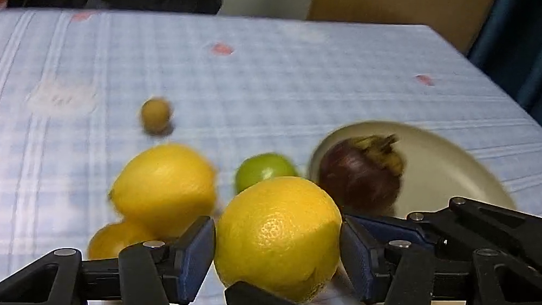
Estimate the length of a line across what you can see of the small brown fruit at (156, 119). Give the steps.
Real span ≈ 2.8 cm
Opposite edges: (156, 97), (156, 134)
Apparent span = 134 - 97 = 37 px
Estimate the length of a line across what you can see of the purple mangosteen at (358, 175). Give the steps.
Real span ≈ 5.9 cm
Opposite edges: (315, 175), (403, 175)
Apparent span = 403 - 315 = 88 px
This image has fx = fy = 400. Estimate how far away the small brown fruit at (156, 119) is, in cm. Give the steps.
Distance from the camera = focal length × real span / apparent span = 400 × 2.8 / 37 = 30.3 cm
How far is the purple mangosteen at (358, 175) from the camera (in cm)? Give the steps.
Distance from the camera = focal length × real span / apparent span = 400 × 5.9 / 88 = 26.8 cm
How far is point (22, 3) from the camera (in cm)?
106.4
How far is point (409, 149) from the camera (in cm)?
34.6
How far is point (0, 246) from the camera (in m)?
0.195
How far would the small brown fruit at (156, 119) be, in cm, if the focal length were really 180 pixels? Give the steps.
Distance from the camera = focal length × real span / apparent span = 180 × 2.8 / 37 = 13.6 cm
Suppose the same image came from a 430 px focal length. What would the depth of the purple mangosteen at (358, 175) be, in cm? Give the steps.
Distance from the camera = focal length × real span / apparent span = 430 × 5.9 / 88 = 28.8 cm
